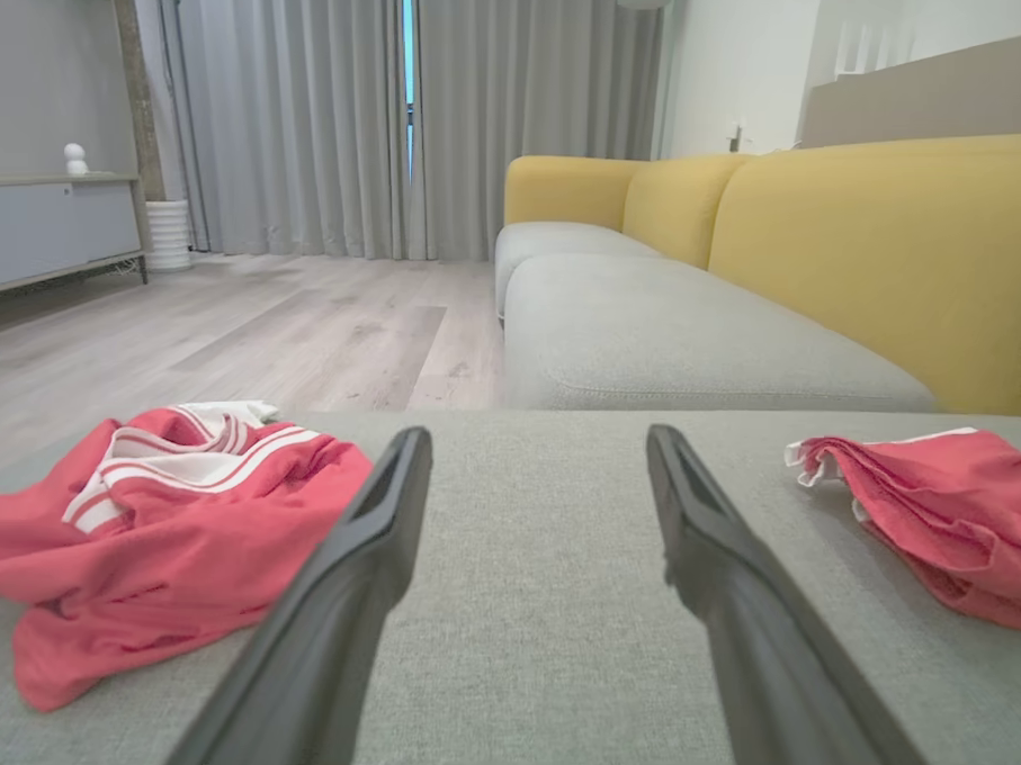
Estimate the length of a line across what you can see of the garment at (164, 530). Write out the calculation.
Physical size ≈ 18.4 cm
Edges: (26, 604), (335, 439)
Size in pixels = √((335 − 26)² + (604 − 439)²) = 350 px
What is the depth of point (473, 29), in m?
3.217
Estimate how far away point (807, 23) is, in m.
1.702
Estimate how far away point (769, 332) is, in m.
0.852
